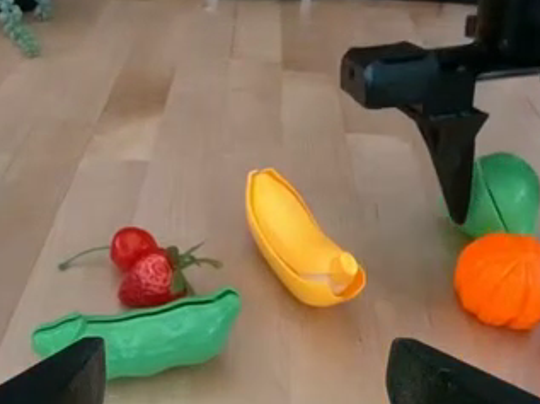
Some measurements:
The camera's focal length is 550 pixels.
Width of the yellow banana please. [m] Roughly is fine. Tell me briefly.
Just about 0.03 m.
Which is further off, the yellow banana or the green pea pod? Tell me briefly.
The yellow banana, I'd say.
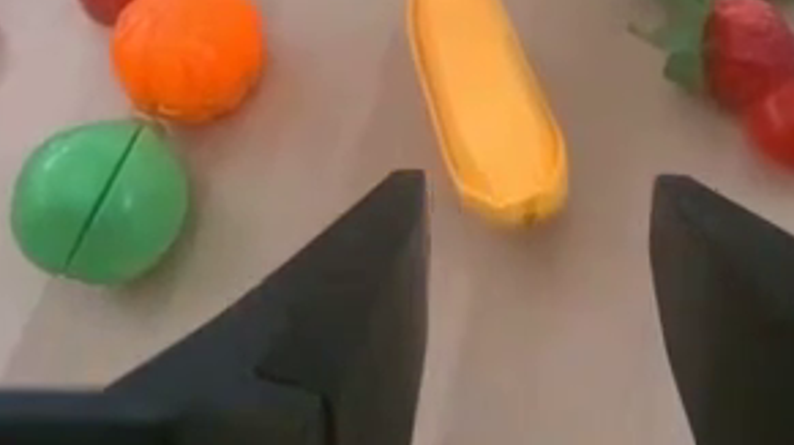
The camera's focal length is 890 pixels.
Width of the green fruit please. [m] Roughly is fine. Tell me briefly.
Just about 0.05 m.
